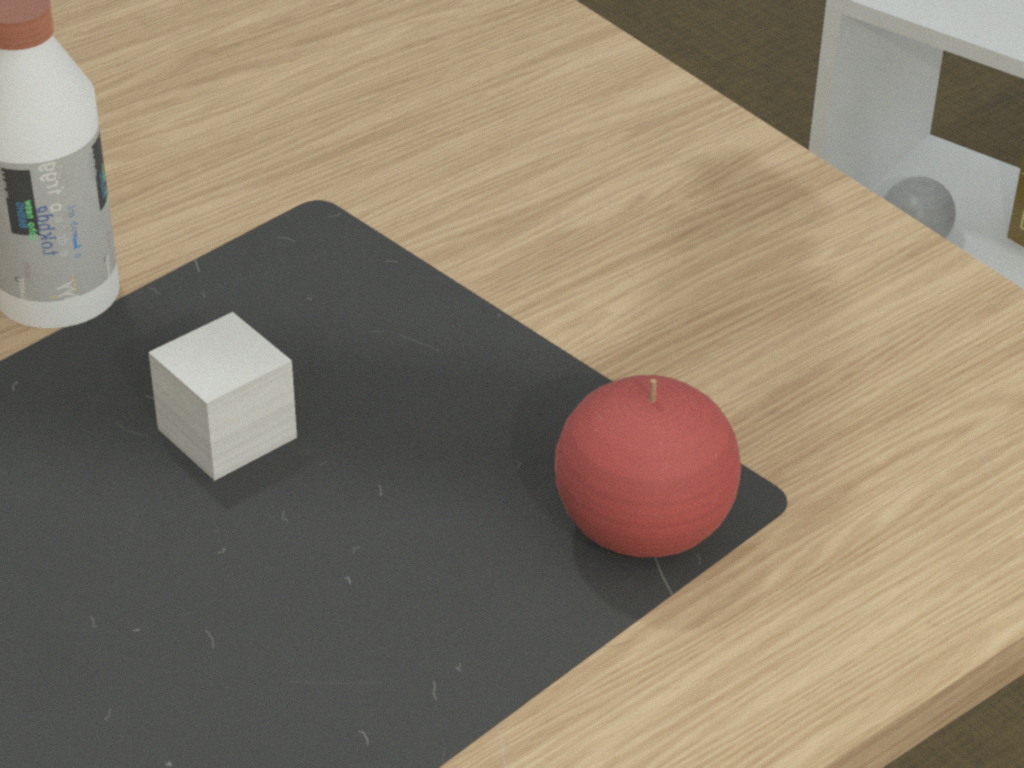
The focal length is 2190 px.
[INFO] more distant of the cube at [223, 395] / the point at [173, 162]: The point at [173, 162]
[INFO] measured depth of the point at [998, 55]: 193.8 cm
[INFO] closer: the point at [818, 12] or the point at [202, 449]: The point at [202, 449]
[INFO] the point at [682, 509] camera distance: 84.1 cm
